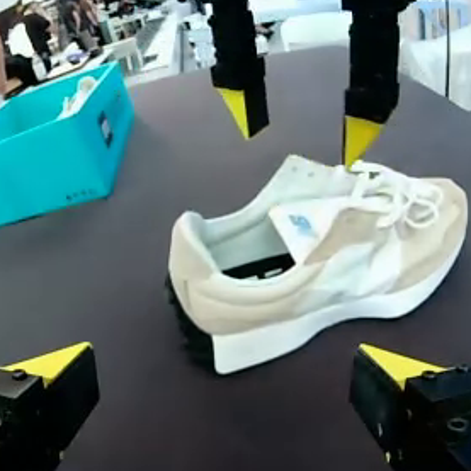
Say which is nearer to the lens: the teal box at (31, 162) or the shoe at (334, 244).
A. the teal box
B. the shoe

B

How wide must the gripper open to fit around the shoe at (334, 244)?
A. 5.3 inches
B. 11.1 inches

A

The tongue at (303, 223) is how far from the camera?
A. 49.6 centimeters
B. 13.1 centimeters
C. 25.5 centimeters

C

